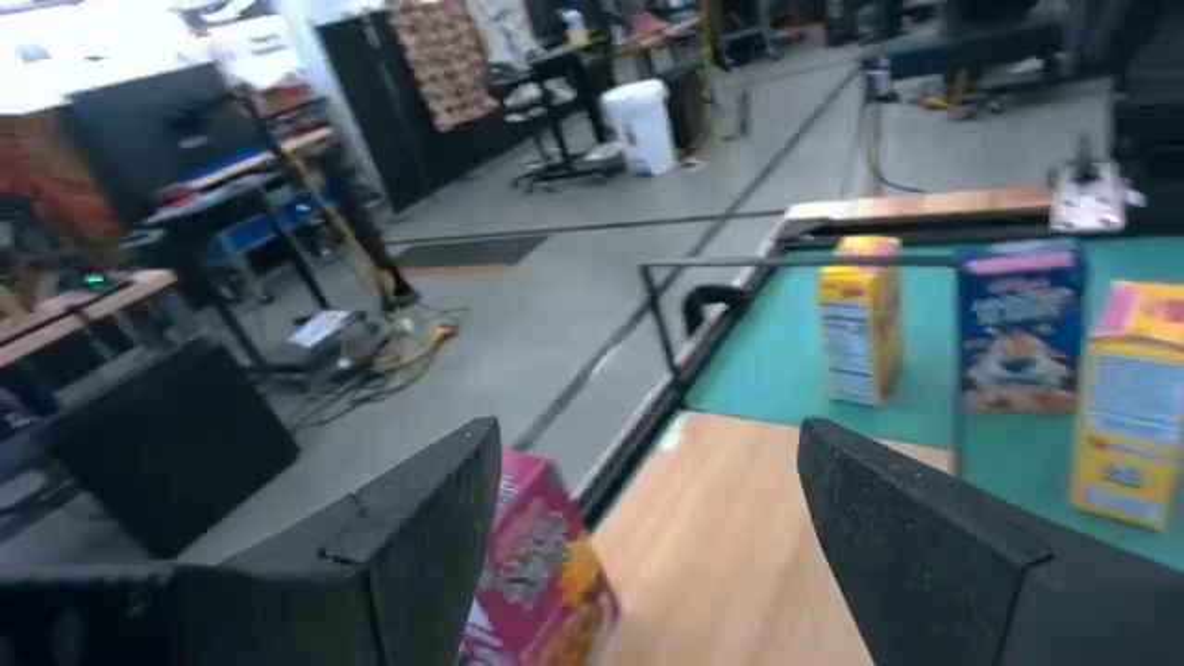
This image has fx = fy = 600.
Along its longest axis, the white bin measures 0.60 m.
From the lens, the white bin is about 4.12 m away.
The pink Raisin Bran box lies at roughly 0.29 m from the camera.
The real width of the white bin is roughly 0.38 m.
